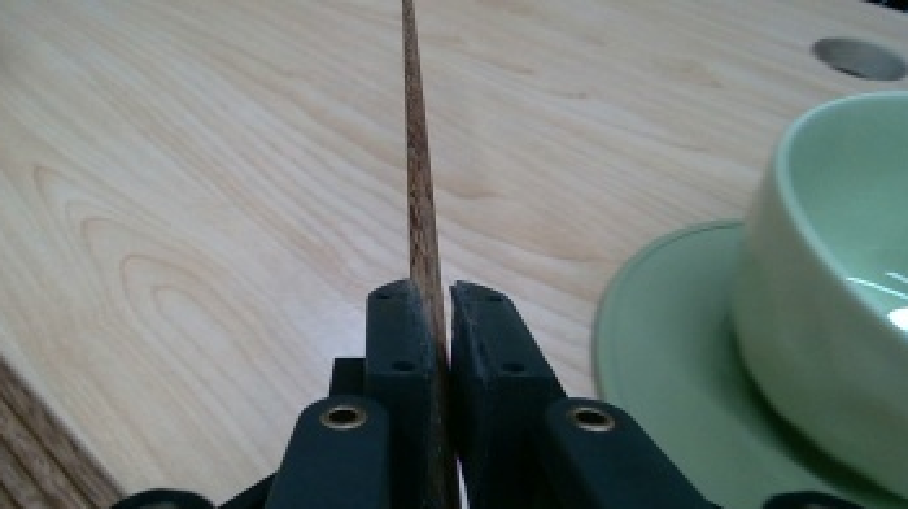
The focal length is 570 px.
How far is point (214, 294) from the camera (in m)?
0.201
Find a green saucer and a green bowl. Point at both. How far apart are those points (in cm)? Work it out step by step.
Green saucer: pixel (673, 323), depth: about 19.0 cm
Green bowl: pixel (841, 323), depth: about 11.7 cm
Offset across the image: about 0.2 cm
Depth offset = 19.0 - 11.7 = 7.3 cm
Straight-line distance = sqrt(offset across the image^2 + depth offset^2) = sqrt(0.2^2 + 7.3^2) = 7.3 cm
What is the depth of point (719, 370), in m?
0.179
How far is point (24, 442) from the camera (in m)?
0.163
